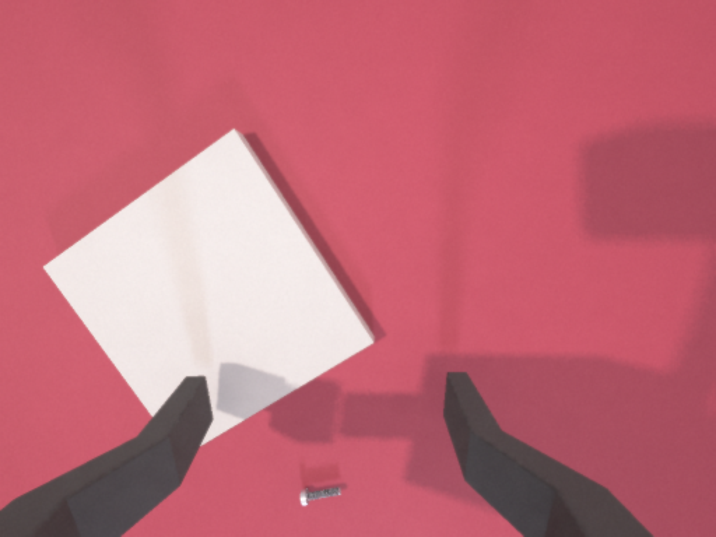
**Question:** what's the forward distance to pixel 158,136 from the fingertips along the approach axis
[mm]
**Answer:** Approx. 37 mm.

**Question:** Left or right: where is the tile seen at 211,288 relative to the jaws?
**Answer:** The answer is left.

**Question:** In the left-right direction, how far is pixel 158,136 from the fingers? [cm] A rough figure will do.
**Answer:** 6 cm to the left or so.

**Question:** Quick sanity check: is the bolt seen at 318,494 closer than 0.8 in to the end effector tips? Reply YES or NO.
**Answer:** NO

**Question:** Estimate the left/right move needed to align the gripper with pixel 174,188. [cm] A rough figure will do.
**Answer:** 5 cm to the left, more or less.

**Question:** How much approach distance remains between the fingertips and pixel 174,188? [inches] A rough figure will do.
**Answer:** Looks like 1 in.

